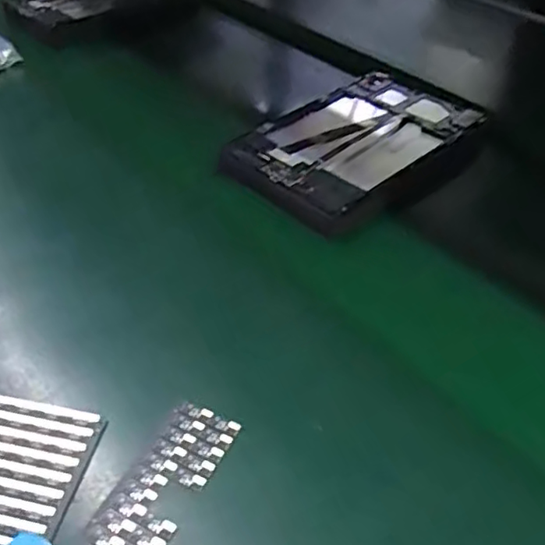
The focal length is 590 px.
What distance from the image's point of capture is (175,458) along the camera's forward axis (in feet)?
1.14

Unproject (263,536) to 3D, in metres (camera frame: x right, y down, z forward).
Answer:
(-0.005, 0.144, 0.320)

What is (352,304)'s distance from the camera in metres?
0.46

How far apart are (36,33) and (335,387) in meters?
0.74

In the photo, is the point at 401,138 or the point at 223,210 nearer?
the point at 223,210

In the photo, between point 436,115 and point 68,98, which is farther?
point 68,98

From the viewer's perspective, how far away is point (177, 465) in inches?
13.59

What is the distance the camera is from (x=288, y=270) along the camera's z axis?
47.0cm

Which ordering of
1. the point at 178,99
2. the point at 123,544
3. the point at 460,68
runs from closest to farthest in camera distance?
the point at 123,544, the point at 178,99, the point at 460,68

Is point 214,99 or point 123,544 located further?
point 214,99

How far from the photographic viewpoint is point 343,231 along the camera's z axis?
49.8 centimetres

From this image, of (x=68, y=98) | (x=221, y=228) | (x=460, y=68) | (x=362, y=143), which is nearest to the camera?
(x=221, y=228)

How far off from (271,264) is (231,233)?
0.04m

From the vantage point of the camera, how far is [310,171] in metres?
0.53

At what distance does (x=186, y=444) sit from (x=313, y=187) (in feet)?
0.84

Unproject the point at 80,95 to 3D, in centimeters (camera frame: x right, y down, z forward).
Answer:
(-27.9, -25.7, 85.7)

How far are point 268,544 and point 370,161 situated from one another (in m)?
0.38

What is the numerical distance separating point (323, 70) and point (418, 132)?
508mm

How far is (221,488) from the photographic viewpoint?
0.34 meters

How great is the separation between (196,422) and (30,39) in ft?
2.31

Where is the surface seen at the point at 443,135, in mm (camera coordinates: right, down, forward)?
(170, -137, 596)

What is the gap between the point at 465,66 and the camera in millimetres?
1325

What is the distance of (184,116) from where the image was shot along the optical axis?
37.31 inches
